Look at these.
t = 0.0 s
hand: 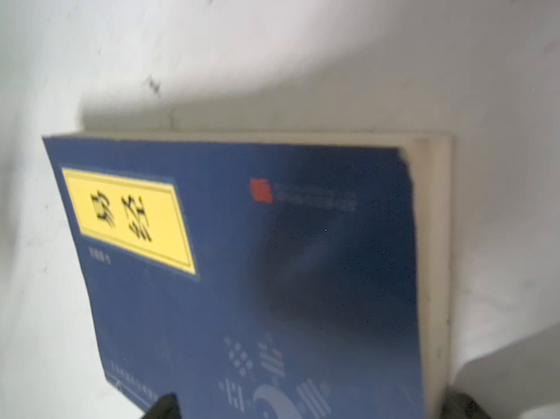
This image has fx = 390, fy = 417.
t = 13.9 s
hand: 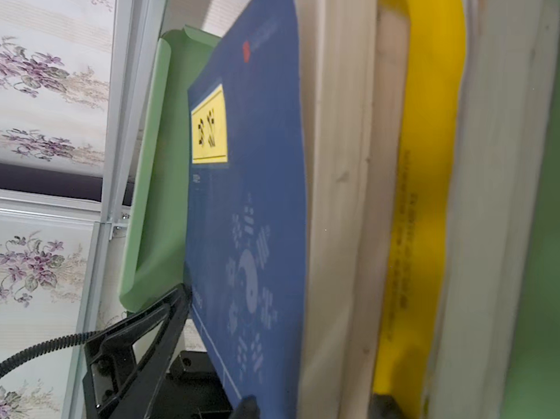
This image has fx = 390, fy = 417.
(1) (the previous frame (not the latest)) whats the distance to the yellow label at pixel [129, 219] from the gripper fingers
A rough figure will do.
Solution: about 90 millimetres
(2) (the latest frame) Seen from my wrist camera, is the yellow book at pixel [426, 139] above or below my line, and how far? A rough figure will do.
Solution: 57 millimetres up
